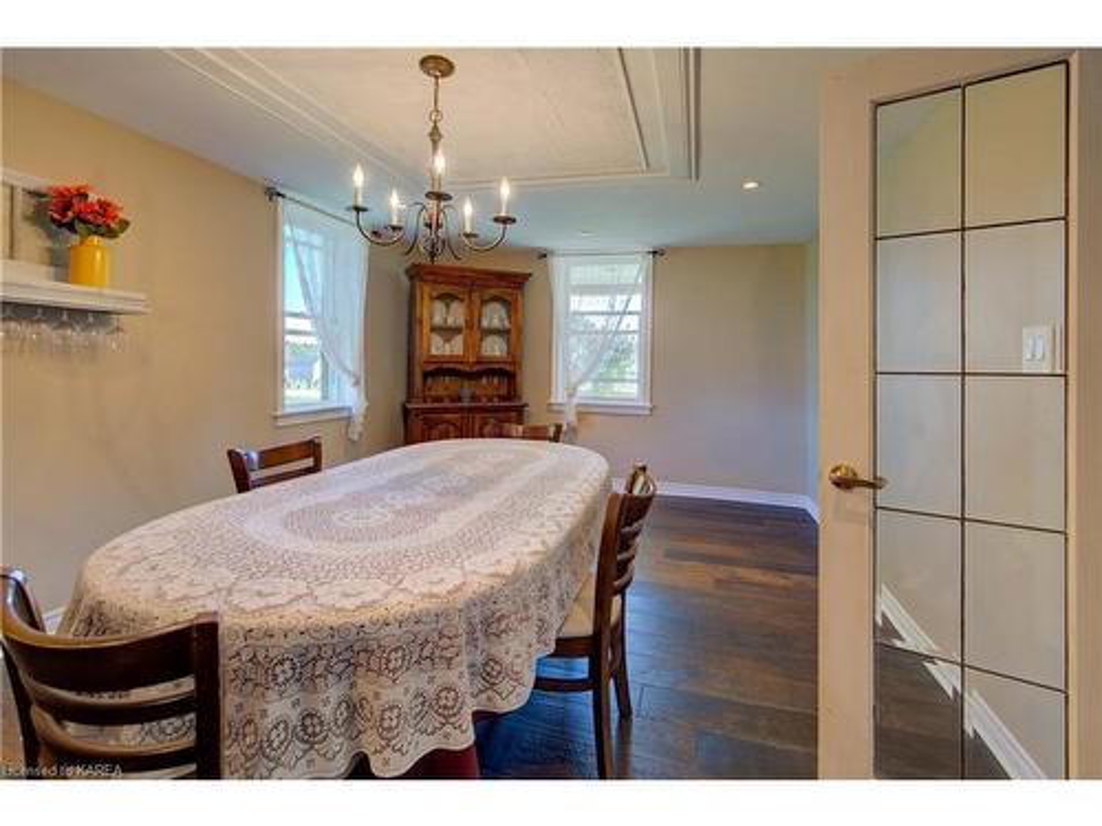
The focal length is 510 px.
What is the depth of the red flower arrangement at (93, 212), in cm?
204.7
